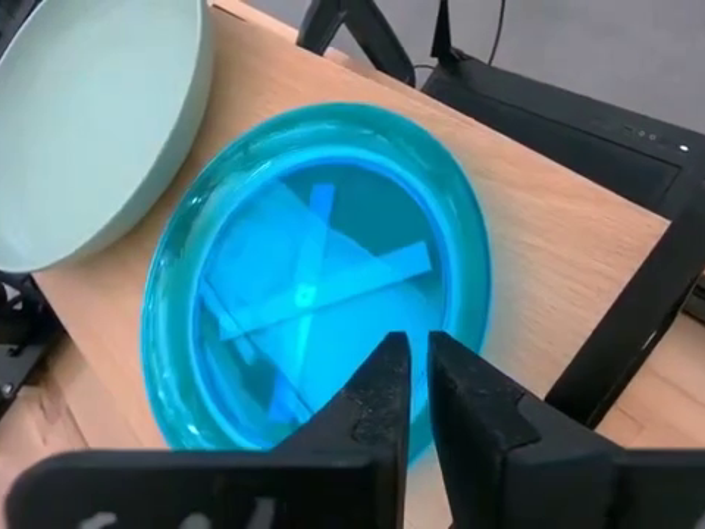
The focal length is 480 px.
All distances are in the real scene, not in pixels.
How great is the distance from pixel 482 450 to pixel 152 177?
0.201 m

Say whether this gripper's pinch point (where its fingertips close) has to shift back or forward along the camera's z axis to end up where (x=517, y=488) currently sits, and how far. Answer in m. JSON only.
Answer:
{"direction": "back", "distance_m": 0.049}

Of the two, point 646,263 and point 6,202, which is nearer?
point 646,263

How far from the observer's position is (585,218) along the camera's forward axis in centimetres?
15.3

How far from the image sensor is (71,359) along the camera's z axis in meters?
0.501

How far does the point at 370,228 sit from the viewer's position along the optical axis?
186 millimetres

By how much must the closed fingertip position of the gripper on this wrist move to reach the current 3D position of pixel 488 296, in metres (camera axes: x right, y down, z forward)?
(0.027, -0.009, 0.041)

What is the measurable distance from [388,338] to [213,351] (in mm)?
129

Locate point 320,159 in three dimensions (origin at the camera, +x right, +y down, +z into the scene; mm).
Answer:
(-13, -43, 198)

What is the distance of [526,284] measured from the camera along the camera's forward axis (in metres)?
0.156

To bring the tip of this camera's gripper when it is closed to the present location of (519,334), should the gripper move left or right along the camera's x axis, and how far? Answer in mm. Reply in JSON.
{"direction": "right", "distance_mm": 39}

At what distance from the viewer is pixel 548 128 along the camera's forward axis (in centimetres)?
70.4

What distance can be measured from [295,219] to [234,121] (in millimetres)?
74

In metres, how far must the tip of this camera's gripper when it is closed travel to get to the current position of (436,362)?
0.015

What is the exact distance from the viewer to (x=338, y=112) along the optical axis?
19.5 cm

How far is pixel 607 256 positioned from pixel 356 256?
0.292ft

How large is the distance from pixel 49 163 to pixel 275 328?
17.8 centimetres

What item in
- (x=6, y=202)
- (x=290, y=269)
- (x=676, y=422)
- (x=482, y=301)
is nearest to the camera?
(x=482, y=301)

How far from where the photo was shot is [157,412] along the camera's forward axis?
196mm

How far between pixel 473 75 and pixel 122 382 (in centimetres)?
73.9

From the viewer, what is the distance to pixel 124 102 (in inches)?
10.39

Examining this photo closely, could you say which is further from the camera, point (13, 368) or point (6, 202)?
point (13, 368)

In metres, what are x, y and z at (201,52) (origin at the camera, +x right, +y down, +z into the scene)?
(-0.068, -0.096, 0.219)

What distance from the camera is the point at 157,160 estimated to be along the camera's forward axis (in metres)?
0.219

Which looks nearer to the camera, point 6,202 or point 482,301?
point 482,301

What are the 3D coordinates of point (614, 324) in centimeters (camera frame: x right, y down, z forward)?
(6.7, 1.5, 11.7)

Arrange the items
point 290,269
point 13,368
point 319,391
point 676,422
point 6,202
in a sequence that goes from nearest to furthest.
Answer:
point 319,391 → point 290,269 → point 676,422 → point 6,202 → point 13,368
